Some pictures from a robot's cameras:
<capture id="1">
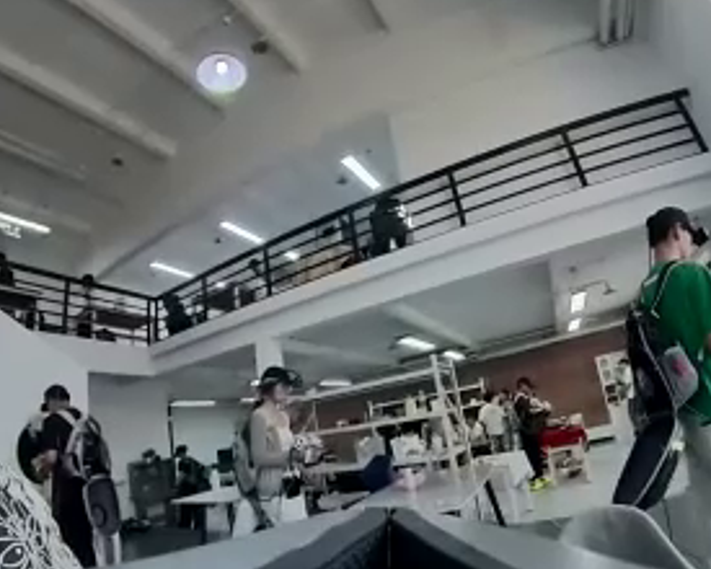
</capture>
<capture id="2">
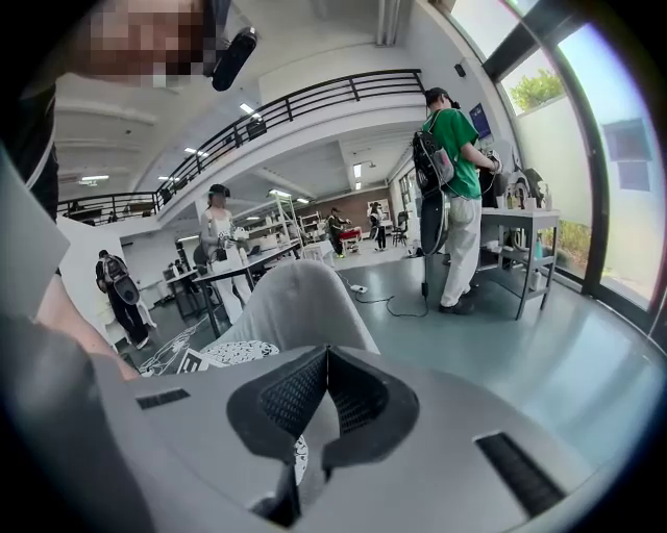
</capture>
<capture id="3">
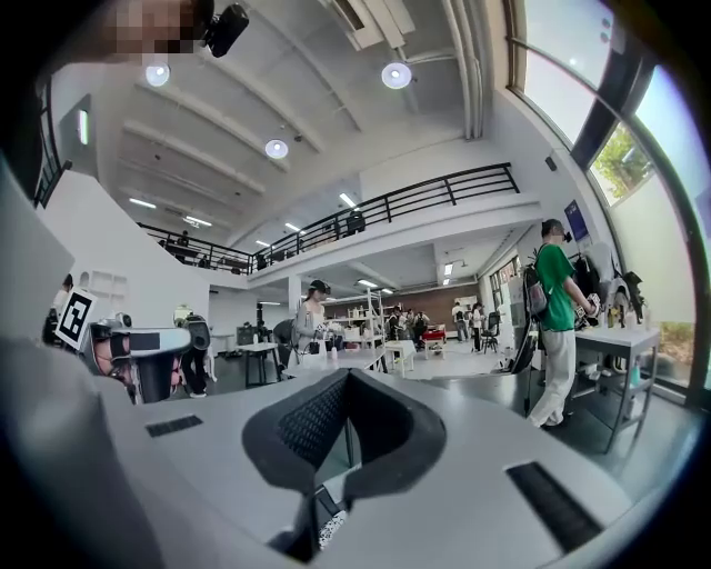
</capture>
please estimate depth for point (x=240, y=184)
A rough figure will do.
Point (x=240, y=184) is at a depth of 17 ft.
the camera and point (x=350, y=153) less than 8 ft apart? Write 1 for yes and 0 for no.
0
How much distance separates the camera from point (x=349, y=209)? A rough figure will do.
Point (x=349, y=209) appears at a camera distance of 12 ft.
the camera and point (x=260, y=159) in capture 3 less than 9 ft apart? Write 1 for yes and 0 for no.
0
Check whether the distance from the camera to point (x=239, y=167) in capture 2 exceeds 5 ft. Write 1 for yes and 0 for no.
1
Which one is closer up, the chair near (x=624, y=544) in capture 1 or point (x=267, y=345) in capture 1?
The chair near (x=624, y=544) in capture 1 and point (x=267, y=345) in capture 1 differ in depth, and the closer of them is the chair near (x=624, y=544) in capture 1.
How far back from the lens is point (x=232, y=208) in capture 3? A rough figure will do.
Point (x=232, y=208) in capture 3 lies at roughly 20 ft from the camera.
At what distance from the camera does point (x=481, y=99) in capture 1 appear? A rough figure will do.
Along the camera's viewing axis, point (x=481, y=99) in capture 1 is 14 ft out.
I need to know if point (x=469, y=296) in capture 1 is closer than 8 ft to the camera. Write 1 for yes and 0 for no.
0
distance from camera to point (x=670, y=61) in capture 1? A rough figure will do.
Point (x=670, y=61) in capture 1 sits 10 ft from the camera.
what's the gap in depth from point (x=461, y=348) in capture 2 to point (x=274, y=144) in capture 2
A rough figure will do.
With point (x=461, y=348) in capture 2 set to zero depth, point (x=274, y=144) in capture 2 sits at 5 ft.
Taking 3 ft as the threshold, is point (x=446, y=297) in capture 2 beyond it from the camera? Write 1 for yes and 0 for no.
1
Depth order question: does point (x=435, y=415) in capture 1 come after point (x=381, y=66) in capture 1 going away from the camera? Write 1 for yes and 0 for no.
0
